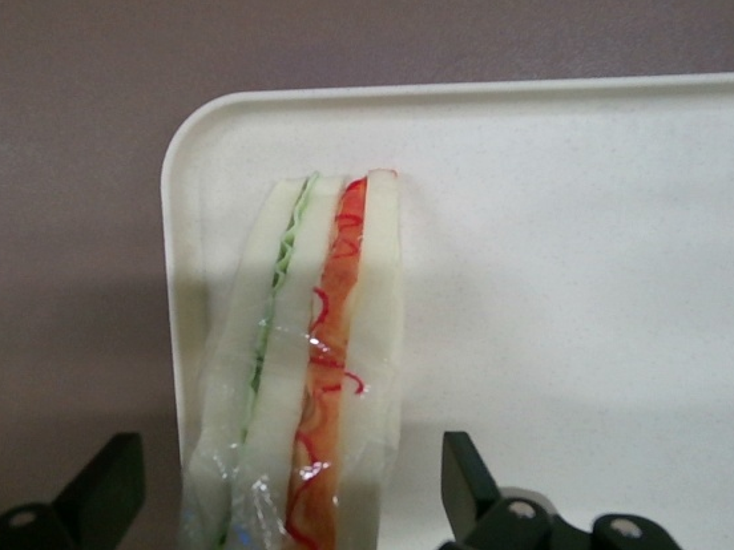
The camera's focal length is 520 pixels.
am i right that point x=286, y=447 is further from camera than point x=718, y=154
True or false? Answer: false
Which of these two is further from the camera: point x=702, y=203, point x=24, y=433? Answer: I'd go with point x=24, y=433.
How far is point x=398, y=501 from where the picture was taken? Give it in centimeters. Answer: Its depth is about 21.3cm.
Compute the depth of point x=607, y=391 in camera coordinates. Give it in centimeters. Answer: Depth: 20.2cm.
